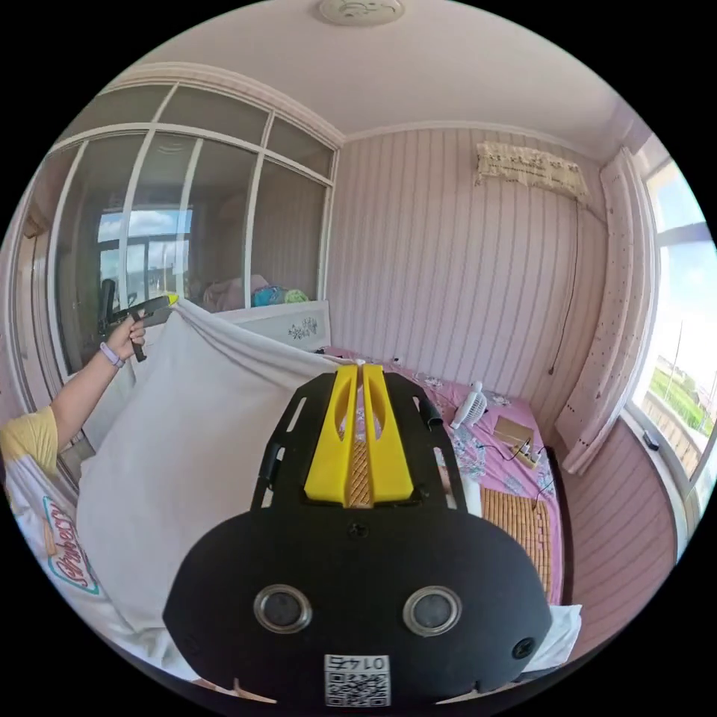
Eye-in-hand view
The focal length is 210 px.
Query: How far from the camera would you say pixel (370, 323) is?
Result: Maybe 89.4in.
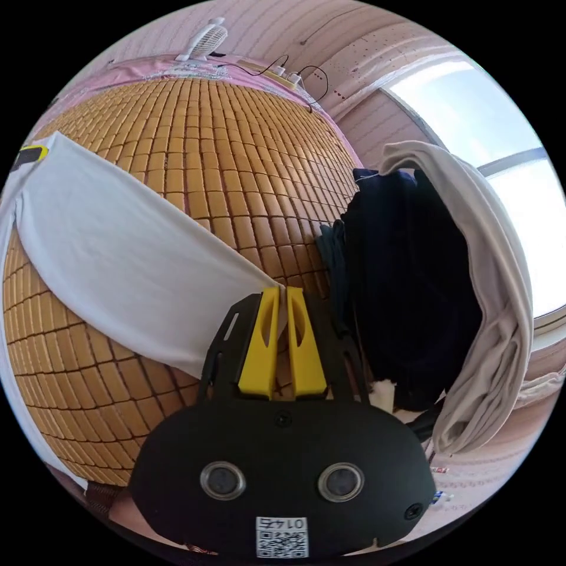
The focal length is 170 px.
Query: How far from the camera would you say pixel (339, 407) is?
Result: Maybe 1.8in.
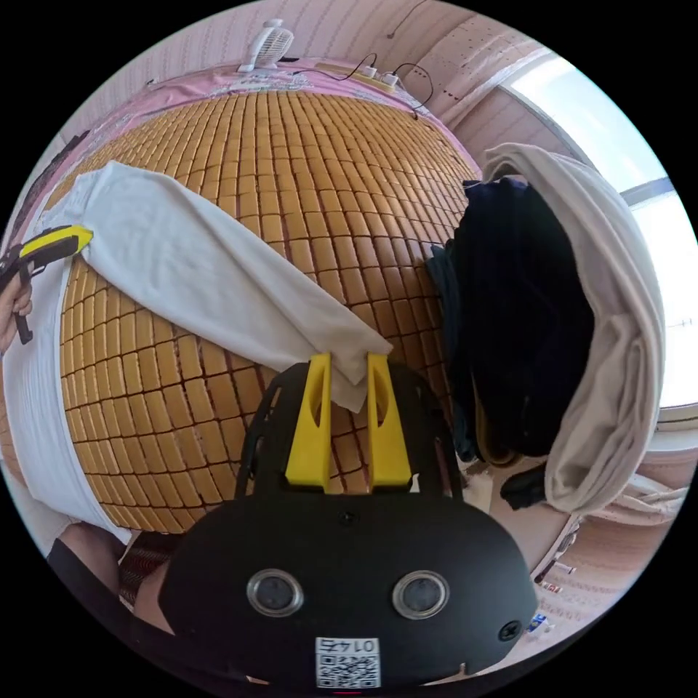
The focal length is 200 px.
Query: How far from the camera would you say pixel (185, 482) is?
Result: Maybe 5.7in.
